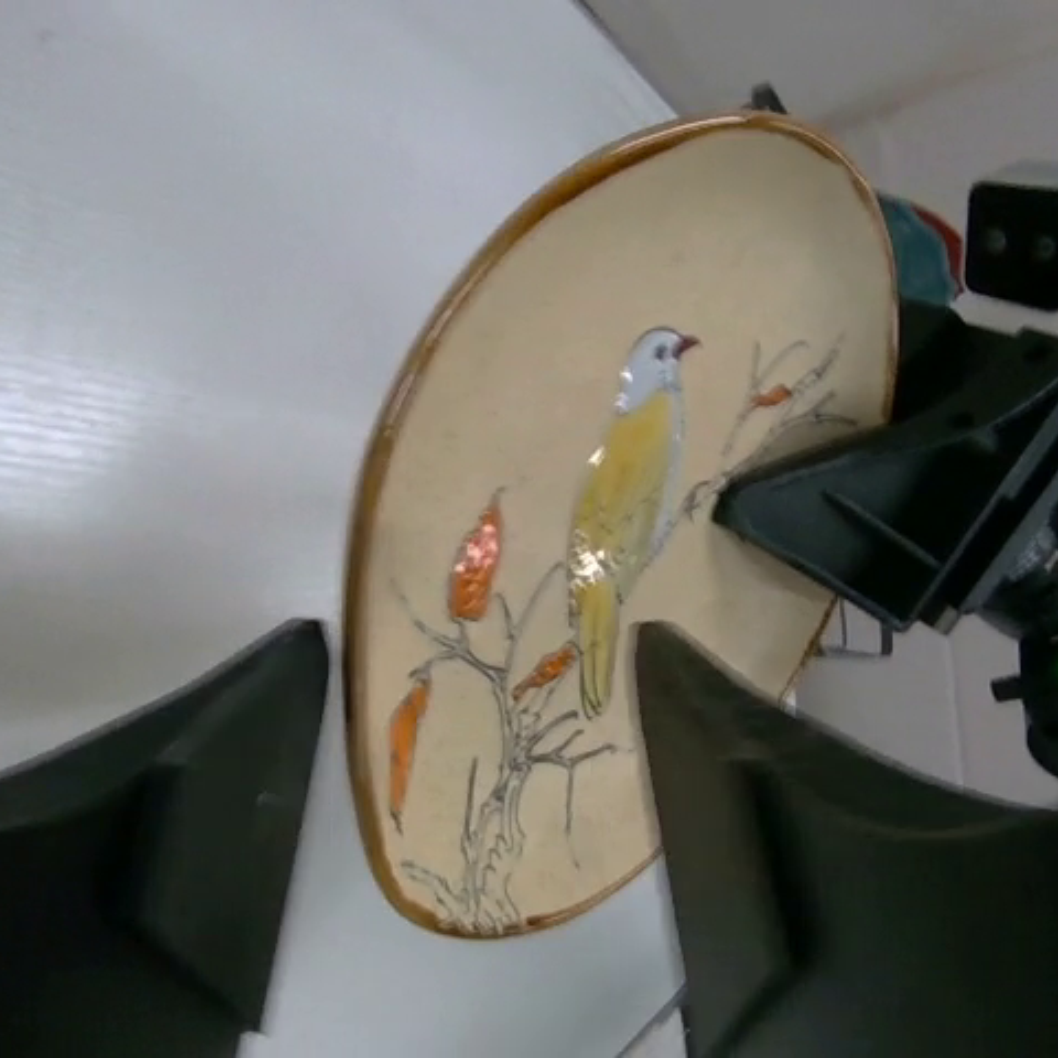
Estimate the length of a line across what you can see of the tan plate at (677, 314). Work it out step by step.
True size ≈ 18.0 cm
Opposite edges: (481, 935), (717, 118)
Apparent size = sqrt((717 - 481)^2 + (935 - 118)^2) = 850 px
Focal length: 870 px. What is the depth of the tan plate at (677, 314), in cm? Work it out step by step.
Depth = focal length * true size / apparent size = 870 * 18.0 / 850 = 18.4 cm
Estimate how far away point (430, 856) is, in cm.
17.8
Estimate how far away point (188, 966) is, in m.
0.09
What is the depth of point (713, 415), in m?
0.21
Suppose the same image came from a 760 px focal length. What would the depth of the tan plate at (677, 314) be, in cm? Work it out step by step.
Depth = focal length * true size / apparent size = 760 * 18.0 / 850 = 16.1 cm
